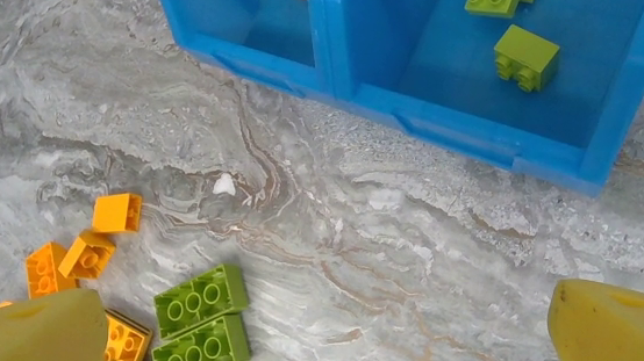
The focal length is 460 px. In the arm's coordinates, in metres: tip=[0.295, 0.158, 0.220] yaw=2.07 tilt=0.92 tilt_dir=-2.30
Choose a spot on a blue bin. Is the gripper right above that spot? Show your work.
Blue bin: pixel (384, 43)
Where the gripper would land: (468, 317)
Offset right in the image ≈ -0.022 m
Offset up in the image ≈ 0.162 m
Image right, in the arm's axes = (cos(yaw), sin(yaw)) = (cos(2.07), sin(2.07)) = (-0.479, 0.878)
Image up, in the arm's axes = (-sin(yaw), cos(yaw)) = (-0.878, -0.479)
Move = offset right × image right + offset up × image up = -0.022 × (-0.479, 0.878) + 0.162 × (-0.878, -0.479) = (-0.132, -0.097) m
Target = tip + move = (0.295, 0.158) + (-0.132, -0.097) = (0.163, 0.061) m
Length of the move = √((-0.132)² + (-0.097)²) = 0.164 m
Lined up (within 0.02 m)? 0.164 ≥ 0.02, so no
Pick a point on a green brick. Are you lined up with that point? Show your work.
Green brick: pixel (216, 293)
Where the gripper would land: (468, 317)
Offset right in the image ≈ -0.169 m
Offset up in the image ≈ 0.020 m
Image right, in the arm's axes = (cos(yaw), sin(yaw)) = (cos(2.07), sin(2.07)) = (-0.479, 0.878)
Image up, in the arm's axes = (-sin(yaw), cos(yaw)) = (-0.878, -0.479)
Move = offset right × image right + offset up × image up = -0.169 × (-0.479, 0.878) + 0.020 × (-0.878, -0.479) = (0.063, -0.158) m
Target = tip + move = (0.295, 0.158) + (0.063, -0.158) = (0.358, 0.000) m
Length of the move = √(0.063² + (-0.158)²) = 0.170 m
Lined up (within 0.02 m)? 0.170 ≥ 0.02, so no
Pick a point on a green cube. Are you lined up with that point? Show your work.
Green cube: pixel (213, 347)
Where the gripper would land: (468, 317)
Offset right in the image ≈ -0.167 m
Offset up in the image ≈ -0.015 m
Image right, in the arm's axes = (cos(yaw), sin(yaw)) = (cos(2.07), sin(2.07)) = (-0.479, 0.878)
Image up, in the arm's axes = (-sin(yaw), cos(yaw)) = (-0.878, -0.479)
Move = offset right × image right + offset up × image up = -0.167 × (-0.479, 0.878) + (-0.015) × (-0.878, -0.479) = (0.093, -0.139) m
Target = tip + move = (0.295, 0.158) + (0.093, -0.139) = (0.388, 0.019) m
Length of the move = √(0.093² + (-0.139)²) = 0.167 m
Lined up (within 0.02 m)? 0.167 ≥ 0.02, so no
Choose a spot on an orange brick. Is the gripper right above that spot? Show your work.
Orange brick: pixel (45, 281)
Where the gripper would land: (468, 317)
Offset right in the image ≈ -0.338 m
Offset up in the image ≈ 0.035 m
Image right, in the arm's axes = (cos(yaw), sin(yaw)) = (cos(2.07), sin(2.07)) = (-0.479, 0.878)
Image up, in the arm's axes = (-sin(yaw), cos(yaw)) = (-0.878, -0.479)
Move = offset right × image right + offset up × image up = -0.338 × (-0.479, 0.878) + 0.035 × (-0.878, -0.479) = (0.131, -0.314) m
Target = tip + move = (0.295, 0.158) + (0.131, -0.314) = (0.426, -0.156) m
Length of the move = √(0.131² + (-0.314)²) = 0.340 m
Lined up (within 0.02 m)? 0.340 ≥ 0.02, so no
